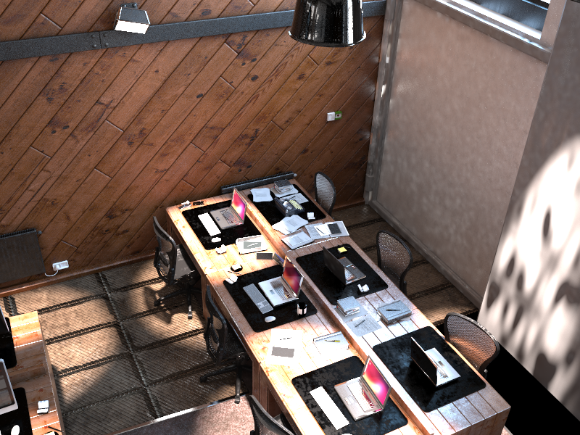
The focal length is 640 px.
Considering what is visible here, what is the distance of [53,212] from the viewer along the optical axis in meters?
7.24

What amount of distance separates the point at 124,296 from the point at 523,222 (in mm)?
4483

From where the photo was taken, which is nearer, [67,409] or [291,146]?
[67,409]

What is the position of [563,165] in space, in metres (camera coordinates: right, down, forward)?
(2.38, -0.45, 5.57)

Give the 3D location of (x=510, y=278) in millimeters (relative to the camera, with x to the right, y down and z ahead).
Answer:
(2249, 619, 6513)

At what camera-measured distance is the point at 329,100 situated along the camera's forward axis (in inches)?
321

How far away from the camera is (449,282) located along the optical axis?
7.93 metres

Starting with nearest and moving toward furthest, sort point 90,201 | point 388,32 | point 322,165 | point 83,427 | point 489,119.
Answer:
point 83,427
point 489,119
point 90,201
point 388,32
point 322,165

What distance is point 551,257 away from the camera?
19.5 ft

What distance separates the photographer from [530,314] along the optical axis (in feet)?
20.9

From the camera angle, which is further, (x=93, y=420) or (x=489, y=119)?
(x=489, y=119)

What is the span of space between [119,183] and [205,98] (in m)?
1.38

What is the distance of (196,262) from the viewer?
23.0 ft

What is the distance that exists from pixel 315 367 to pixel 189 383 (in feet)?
4.88

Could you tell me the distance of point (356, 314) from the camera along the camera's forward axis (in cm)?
631

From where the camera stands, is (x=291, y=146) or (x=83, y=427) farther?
(x=291, y=146)

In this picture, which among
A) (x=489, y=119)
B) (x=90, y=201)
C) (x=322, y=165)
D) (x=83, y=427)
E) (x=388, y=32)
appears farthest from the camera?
(x=322, y=165)

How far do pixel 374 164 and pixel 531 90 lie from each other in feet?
9.97

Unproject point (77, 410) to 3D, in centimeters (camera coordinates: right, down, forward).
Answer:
(-203, 185, 616)

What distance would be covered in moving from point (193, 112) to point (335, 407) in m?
3.76

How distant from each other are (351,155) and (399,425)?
14.5ft

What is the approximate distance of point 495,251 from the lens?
7.13 metres

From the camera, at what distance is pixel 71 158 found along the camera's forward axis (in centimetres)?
700
